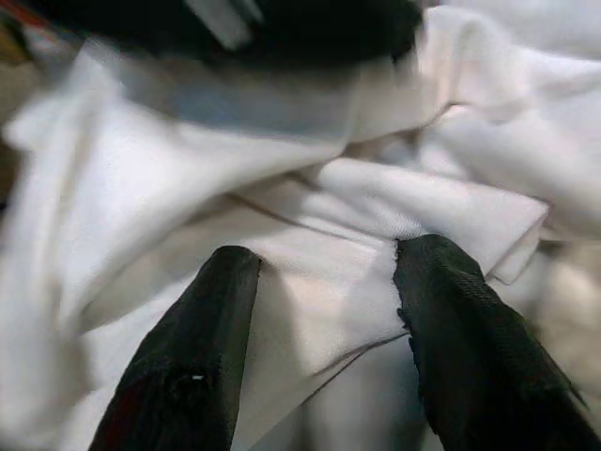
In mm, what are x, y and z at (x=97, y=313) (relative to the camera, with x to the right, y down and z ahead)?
(-54, 24, 99)

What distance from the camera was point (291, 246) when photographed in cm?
10.7

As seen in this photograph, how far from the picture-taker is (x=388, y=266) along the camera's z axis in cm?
10.0

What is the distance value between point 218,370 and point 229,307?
1.5 centimetres

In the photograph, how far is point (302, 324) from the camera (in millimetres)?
99

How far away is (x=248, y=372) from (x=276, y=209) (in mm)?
45

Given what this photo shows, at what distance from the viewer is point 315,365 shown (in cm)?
10.0

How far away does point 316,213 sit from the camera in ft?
0.35

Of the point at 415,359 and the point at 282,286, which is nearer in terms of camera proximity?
the point at 415,359

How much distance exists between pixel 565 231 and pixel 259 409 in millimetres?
88

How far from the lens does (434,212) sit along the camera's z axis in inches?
3.87

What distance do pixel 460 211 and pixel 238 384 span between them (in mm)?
67

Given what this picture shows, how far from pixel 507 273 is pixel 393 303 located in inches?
1.22

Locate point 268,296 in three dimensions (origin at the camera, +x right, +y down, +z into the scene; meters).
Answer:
(-0.009, 0.020, 0.104)

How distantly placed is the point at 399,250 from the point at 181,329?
0.06 metres

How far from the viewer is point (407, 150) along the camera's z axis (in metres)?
0.10

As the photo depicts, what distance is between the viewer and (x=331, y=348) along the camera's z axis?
0.327 ft

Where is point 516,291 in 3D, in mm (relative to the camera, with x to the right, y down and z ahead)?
(57, 18, 99)

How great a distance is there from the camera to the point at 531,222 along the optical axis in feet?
0.30

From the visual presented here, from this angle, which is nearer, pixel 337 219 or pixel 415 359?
pixel 415 359
